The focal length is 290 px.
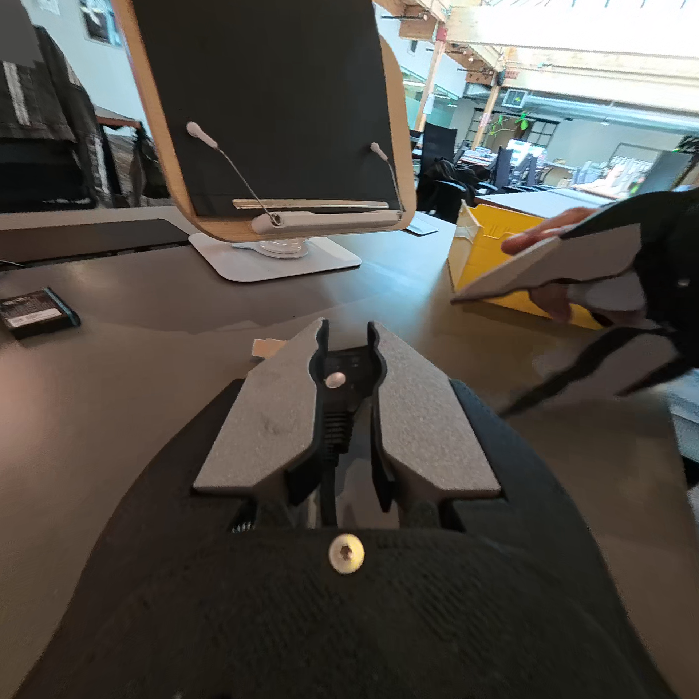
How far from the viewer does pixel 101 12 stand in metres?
4.271

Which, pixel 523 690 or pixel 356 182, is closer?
pixel 523 690

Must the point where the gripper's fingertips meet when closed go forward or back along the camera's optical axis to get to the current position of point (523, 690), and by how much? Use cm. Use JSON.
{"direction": "back", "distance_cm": 11.5}

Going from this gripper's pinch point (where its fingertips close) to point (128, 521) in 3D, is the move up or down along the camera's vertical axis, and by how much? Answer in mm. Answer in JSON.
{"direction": "down", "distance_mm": 48}

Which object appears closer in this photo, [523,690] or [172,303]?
[523,690]

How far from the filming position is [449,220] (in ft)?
6.926

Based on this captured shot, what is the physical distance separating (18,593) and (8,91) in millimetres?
1765

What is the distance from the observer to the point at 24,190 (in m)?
1.281

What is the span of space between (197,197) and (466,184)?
236.3 centimetres

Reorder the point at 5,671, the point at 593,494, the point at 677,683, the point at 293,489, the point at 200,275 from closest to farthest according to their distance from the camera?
the point at 293,489
the point at 5,671
the point at 677,683
the point at 593,494
the point at 200,275

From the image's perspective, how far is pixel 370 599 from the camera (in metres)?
0.045

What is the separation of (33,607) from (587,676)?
191 mm

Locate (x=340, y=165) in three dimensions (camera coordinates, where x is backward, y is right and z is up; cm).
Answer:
(-34.5, -1.1, 21.6)

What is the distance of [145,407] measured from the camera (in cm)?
20.2

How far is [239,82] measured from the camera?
10.40 inches

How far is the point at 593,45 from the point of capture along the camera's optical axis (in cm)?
463.1

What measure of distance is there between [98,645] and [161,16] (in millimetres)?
364

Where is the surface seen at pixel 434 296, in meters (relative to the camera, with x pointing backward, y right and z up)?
(-0.433, 0.126, 0.078)

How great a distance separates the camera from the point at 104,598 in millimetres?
48

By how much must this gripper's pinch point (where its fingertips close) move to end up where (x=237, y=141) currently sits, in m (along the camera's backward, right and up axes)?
(-0.114, -0.102, 0.174)

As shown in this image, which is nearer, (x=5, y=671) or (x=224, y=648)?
(x=224, y=648)

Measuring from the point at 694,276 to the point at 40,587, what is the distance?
34.9cm

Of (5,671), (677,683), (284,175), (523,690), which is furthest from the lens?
(284,175)

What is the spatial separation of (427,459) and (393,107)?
0.486m

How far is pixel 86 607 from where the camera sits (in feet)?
0.154

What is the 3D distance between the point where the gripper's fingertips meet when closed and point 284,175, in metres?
0.228

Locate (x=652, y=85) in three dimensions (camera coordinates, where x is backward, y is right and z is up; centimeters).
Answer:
(-480.5, 496.6, 433.4)
